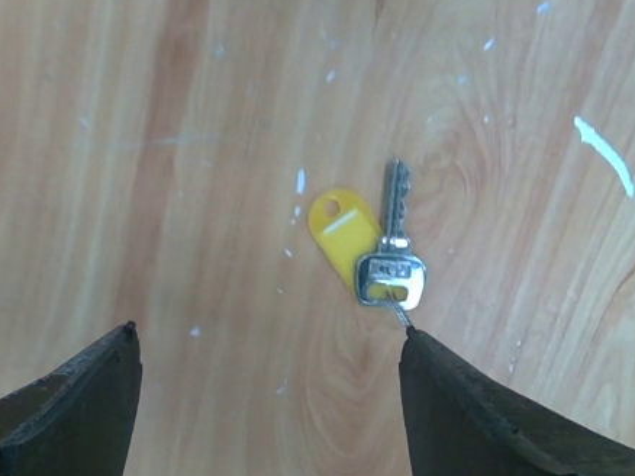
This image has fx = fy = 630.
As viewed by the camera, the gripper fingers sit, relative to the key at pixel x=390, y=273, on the left.
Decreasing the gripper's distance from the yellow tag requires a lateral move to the right.
